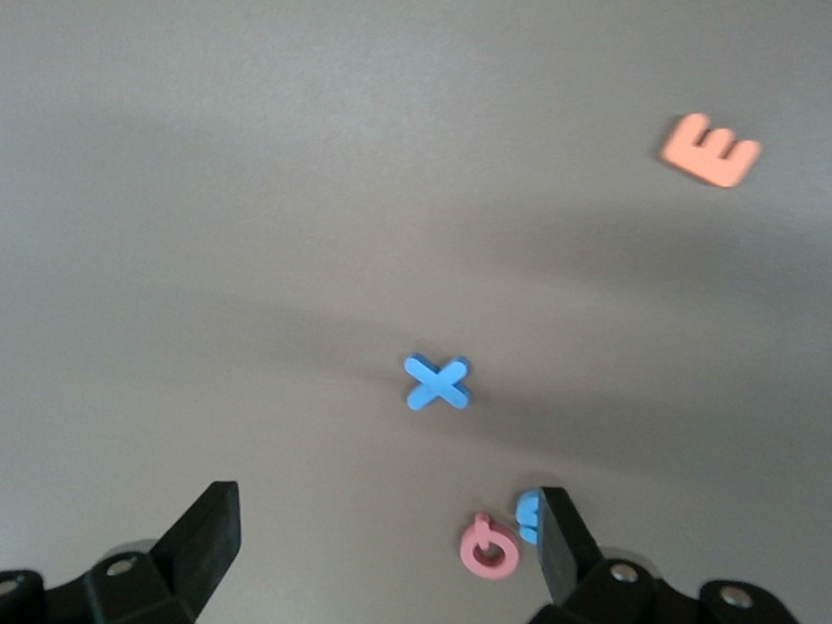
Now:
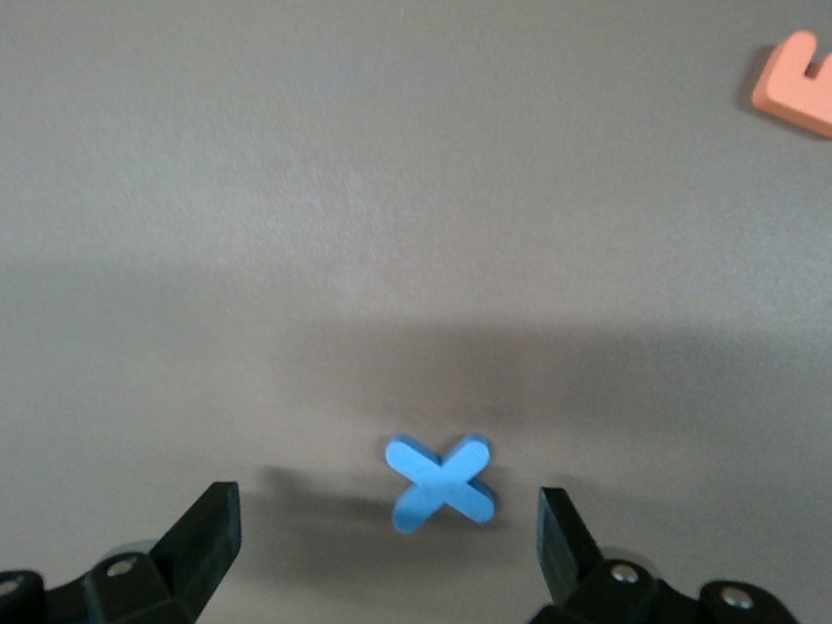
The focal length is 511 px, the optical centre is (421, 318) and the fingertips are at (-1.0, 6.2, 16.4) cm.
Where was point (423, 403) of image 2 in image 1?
[429, 335]
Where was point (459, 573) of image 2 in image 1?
[446, 434]
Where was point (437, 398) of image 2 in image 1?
[438, 332]
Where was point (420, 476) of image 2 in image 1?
[424, 378]
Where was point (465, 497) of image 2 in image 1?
[450, 393]
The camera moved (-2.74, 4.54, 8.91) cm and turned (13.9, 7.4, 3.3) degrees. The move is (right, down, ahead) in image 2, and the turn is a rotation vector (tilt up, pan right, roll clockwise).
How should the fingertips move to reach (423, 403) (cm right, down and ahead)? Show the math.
In image 1: (429, 335)
Lens distortion: small
With the camera's turn undone = (429, 335) rotated by (-13.9, -7.4, -3.3) degrees = (366, 465)
Shift in y = 465 - 403 = 62 px
Pixels from centre = 465 - 318 = 147 px
Depth = (focal length * move down - pixels from centre * move ahead) / shift = (511 * 4.54 - 147 * 8.91) / 62 = (2319.94 - 1309.77) / 62 = 1010.17 / 62 = 16.3 cm
Right of the camera = (x - centre x) * depth / focal length = (423 - 421) * 16.3 / 511 = 0.1 cm
Down from the camera = (y - centre y) * depth / focal length = (403 - 318) * 16.3 / 511 = 2.7 cm
From the fingertips = (right, down, depth) - fingertips = (0.1, 2.7, 16.3) - (-1.0, 6.2, 16.4) = (1.1, -3.5, -0.1) cm
If I closed now, would that point be between the fingertips? no
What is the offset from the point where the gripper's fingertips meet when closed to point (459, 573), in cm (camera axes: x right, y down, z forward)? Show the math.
In image 1: (446, 434)
Lens distortion: small
With the camera's turn undone = (446, 434) rotated by (-13.9, -7.4, -3.3) degrees = (390, 575)
Shift in x = 390 - 459 = -69 px
Pixels from centre = 390 - 421 = -31 px
Depth = (focal length * move right - pixels from centre * move ahead) / shift = (511 * (-2.74) - (-31) * 8.91) / (-69) = (-1400.14 - (-276.21)) / (-69) = -1123.93 / (-69) = 16.3 cm
Right of the camera = (x - centre x) * depth / focal length = (459 - 421) * 16.3 / 511 = 1.2 cm
Down from the camera = (y - centre y) * depth / focal length = (573 - 318) * 16.3 / 511 = 8.1 cm
From the fingertips = (right, down, depth) - fingertips = (1.2, 8.1, 16.3) - (-1.0, 6.2, 16.4) = (2.2, 1.9, -0.1) cm
If I closed now, would that point be between the fingertips? no
